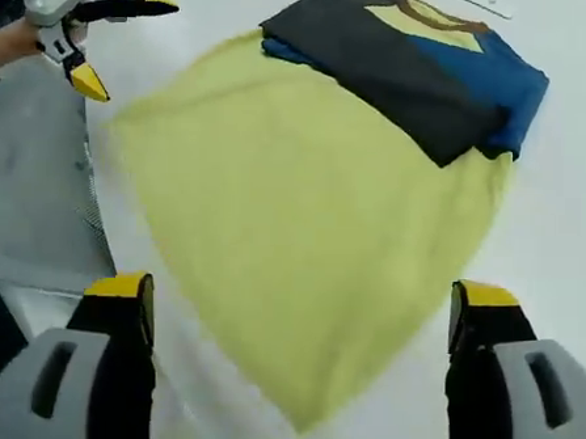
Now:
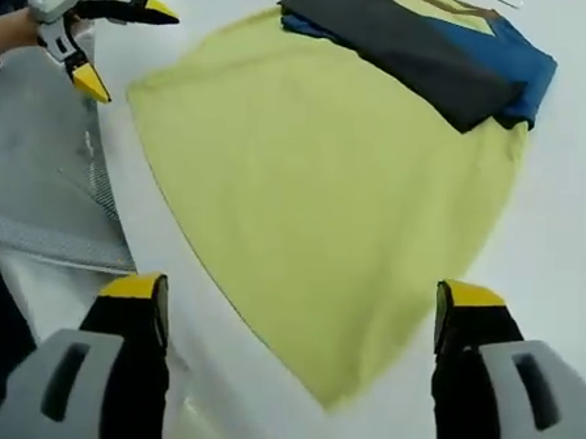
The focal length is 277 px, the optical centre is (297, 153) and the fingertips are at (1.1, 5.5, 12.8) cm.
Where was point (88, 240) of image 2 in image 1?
[84, 272]
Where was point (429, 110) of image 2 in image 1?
[408, 142]
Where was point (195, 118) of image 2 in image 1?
[177, 151]
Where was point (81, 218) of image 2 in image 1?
[73, 243]
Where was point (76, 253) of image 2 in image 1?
[75, 286]
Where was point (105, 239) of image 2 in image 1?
[97, 267]
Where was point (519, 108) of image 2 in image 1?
[504, 136]
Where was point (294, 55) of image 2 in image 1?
[273, 83]
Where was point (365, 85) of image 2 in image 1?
[343, 115]
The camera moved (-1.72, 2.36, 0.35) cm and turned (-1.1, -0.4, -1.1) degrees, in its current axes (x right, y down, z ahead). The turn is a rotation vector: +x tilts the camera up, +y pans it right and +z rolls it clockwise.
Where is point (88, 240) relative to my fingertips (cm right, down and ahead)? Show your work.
Same point in image 1: (84, 272)
Lens distortion: too large to triangulate
Estimated depth: about 16.1 cm
Right of the camera: about -16.1 cm
Down from the camera: about 6.7 cm
Offset = (right, down, depth) - fingertips = (-16.1, 6.7, 16.1) - (1.1, 5.5, 12.8) = (-17.2, 1.2, 3.3) cm
Between the fingers? no
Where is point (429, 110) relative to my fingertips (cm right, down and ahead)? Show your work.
Same point in image 1: (408, 142)
Lens distortion: too large to triangulate
Estimated depth: about 20.2 cm
Right of the camera: about 10.5 cm
Down from the camera: about -3.4 cm
Offset = (right, down, depth) - fingertips = (10.5, -3.4, 20.2) - (1.1, 5.5, 12.8) = (9.4, -8.9, 7.4) cm
Between the fingers? no
